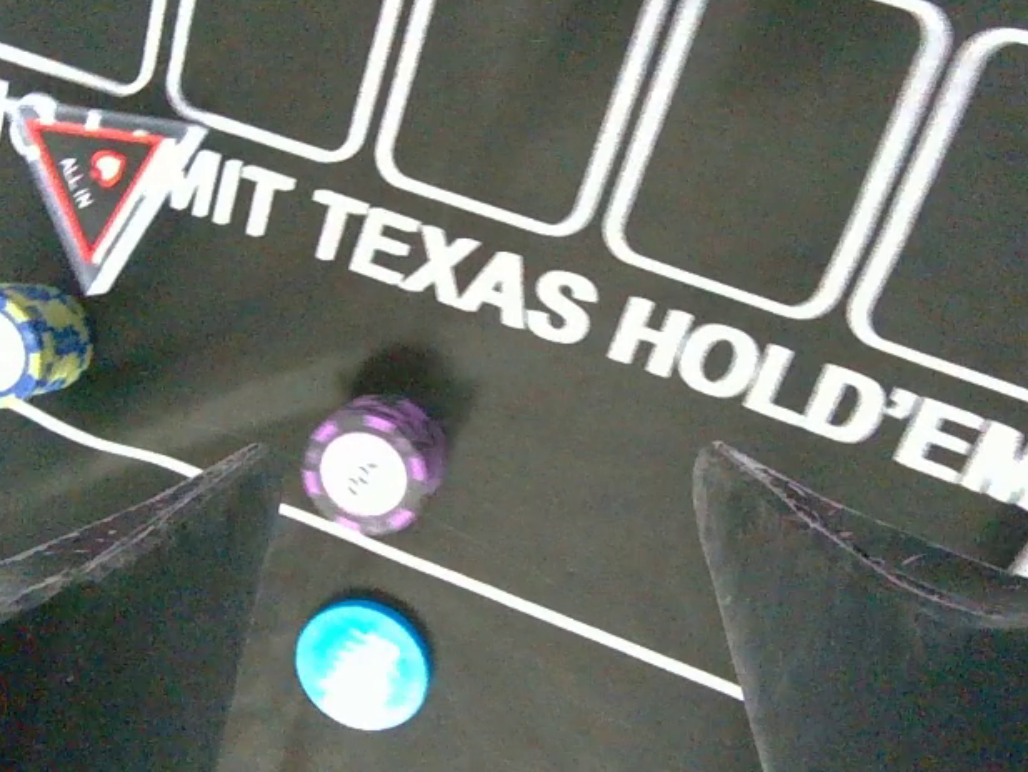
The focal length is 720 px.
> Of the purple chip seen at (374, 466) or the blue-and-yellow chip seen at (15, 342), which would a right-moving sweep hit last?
The purple chip.
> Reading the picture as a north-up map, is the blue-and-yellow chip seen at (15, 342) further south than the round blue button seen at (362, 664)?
No.
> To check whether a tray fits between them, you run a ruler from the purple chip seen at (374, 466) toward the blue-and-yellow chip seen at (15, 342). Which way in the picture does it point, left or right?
Left.
